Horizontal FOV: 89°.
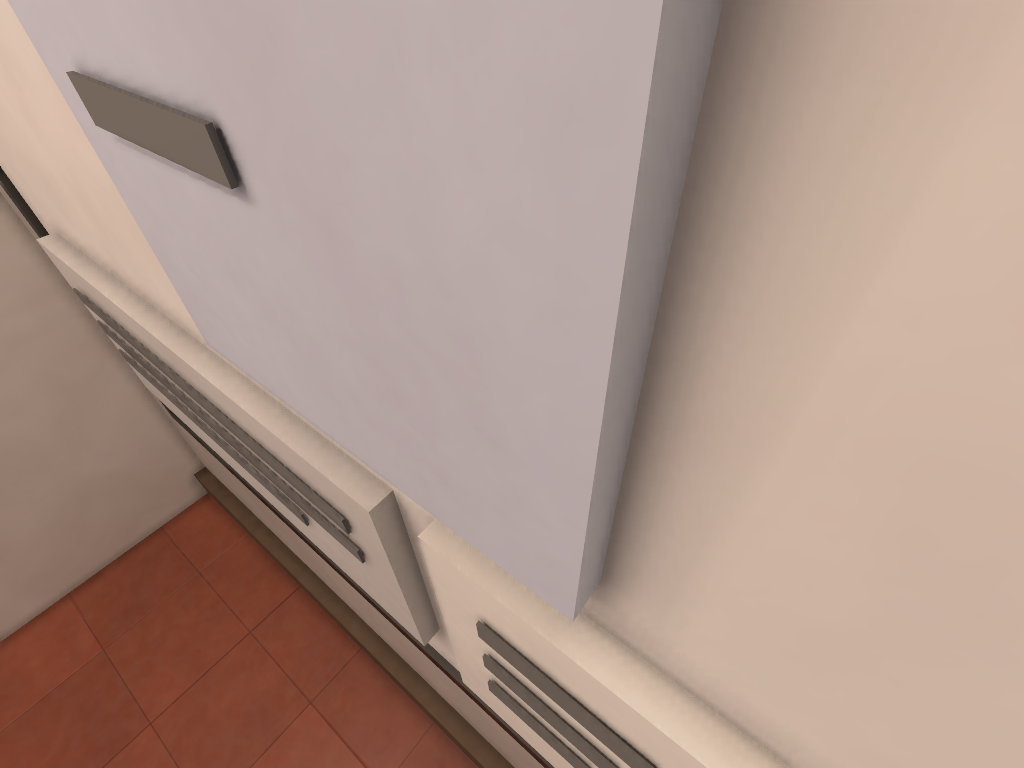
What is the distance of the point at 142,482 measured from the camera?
1915mm

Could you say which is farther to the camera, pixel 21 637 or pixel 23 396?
pixel 21 637

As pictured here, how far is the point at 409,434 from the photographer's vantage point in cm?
24.8

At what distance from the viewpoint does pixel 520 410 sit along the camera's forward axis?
0.565 ft

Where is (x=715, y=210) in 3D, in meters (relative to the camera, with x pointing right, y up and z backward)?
(0.046, 0.040, -0.118)

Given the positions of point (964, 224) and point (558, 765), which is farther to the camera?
point (558, 765)

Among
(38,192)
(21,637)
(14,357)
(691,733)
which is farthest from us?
(21,637)

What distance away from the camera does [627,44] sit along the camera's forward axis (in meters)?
0.086

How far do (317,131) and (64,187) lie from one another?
0.562m

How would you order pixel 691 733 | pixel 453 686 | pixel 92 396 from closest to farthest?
1. pixel 691 733
2. pixel 453 686
3. pixel 92 396

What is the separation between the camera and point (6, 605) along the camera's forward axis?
1.721 m

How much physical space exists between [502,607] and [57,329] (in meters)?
1.803

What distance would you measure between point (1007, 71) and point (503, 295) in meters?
0.104

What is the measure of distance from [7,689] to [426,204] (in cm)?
242.1

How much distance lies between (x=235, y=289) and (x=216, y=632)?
75.71 inches

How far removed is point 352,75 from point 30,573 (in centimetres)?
236.5

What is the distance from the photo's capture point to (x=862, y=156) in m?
0.095

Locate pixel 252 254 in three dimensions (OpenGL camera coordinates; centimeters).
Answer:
(-12.2, 6.1, -24.3)

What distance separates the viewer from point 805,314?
118 mm

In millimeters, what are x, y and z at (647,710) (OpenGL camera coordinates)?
(71, -170, -269)

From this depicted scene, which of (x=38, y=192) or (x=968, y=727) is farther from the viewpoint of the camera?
(x=38, y=192)

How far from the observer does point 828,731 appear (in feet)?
0.693

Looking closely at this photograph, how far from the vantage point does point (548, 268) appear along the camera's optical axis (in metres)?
0.127
